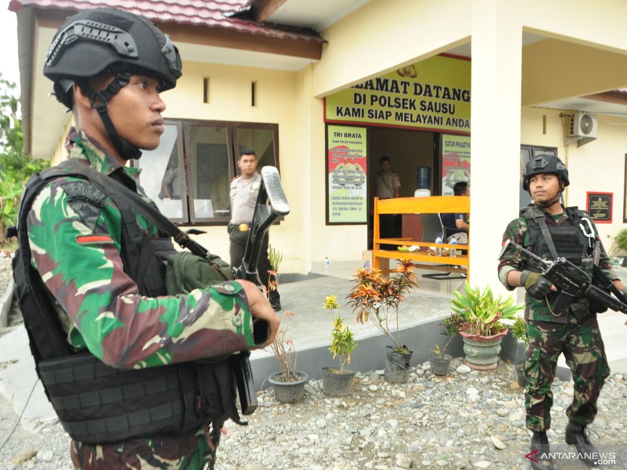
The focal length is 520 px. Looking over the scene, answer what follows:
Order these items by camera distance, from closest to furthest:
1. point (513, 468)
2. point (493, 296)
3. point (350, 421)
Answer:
point (513, 468), point (350, 421), point (493, 296)

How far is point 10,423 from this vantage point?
3481mm

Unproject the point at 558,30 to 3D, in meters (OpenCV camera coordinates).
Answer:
(2.42, -2.02, 5.15)

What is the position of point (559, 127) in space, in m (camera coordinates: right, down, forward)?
(4.87, -2.14, 10.31)

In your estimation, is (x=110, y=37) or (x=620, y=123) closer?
(x=110, y=37)

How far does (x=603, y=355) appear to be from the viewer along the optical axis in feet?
9.56

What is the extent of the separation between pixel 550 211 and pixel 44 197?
2951 mm

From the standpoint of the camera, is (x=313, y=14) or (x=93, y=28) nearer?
(x=93, y=28)

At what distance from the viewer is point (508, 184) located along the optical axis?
470 centimetres

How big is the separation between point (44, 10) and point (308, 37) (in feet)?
10.7

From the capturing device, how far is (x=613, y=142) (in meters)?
11.0

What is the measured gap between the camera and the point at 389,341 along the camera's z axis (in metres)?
4.49

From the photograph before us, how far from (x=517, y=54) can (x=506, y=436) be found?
3.34 metres

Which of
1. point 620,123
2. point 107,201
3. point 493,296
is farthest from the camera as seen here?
point 620,123

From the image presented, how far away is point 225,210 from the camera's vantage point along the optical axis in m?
7.50

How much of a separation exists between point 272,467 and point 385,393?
53.6 inches

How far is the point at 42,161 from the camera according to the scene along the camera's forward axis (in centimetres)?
2462

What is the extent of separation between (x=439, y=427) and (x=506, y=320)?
4.86 ft

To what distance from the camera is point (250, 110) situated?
24.9 feet

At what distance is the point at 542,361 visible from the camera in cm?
297

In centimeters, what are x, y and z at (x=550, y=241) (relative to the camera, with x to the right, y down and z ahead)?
(139, 4, 305)

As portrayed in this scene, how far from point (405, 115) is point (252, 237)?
7.58 meters

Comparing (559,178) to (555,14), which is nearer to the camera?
(559,178)
